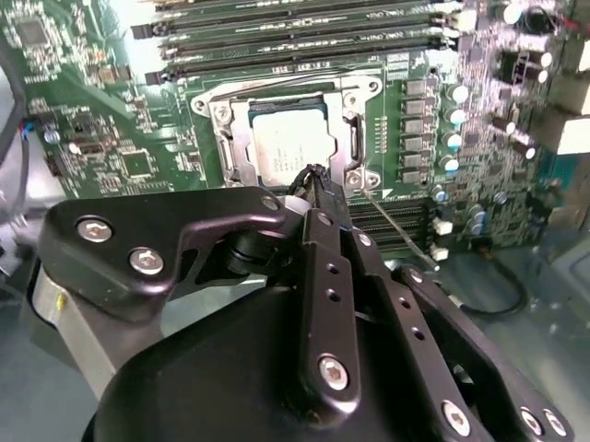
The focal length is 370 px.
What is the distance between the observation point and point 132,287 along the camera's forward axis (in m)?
0.067

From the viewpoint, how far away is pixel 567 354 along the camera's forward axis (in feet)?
0.597

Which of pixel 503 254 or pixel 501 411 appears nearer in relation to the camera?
pixel 501 411

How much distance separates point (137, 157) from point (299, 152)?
96 millimetres

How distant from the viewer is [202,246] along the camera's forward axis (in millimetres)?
98

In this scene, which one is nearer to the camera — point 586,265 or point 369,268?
point 369,268

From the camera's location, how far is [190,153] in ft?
0.708

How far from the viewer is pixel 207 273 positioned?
0.107 m

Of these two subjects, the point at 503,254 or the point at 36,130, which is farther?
the point at 503,254

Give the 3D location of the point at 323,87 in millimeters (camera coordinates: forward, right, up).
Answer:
(196, 16, 71)

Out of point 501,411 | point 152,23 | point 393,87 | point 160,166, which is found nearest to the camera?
point 501,411

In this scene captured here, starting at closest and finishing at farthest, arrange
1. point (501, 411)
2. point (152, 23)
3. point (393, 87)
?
point (501, 411) → point (152, 23) → point (393, 87)

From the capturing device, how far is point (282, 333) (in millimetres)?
78

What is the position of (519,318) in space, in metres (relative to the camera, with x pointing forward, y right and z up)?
(0.205, 0.128, -0.057)

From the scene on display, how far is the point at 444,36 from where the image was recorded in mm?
177

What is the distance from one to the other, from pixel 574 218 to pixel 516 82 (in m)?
0.090

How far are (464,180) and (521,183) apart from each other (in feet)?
0.123

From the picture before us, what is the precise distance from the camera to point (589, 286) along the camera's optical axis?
181 millimetres

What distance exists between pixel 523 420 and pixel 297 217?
82mm

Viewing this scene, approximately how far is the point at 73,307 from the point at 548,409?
110 mm

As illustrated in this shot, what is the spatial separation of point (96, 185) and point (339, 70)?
16.2 centimetres

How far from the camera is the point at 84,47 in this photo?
0.608ft

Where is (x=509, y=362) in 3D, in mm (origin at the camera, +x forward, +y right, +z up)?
(98, 58, -39)
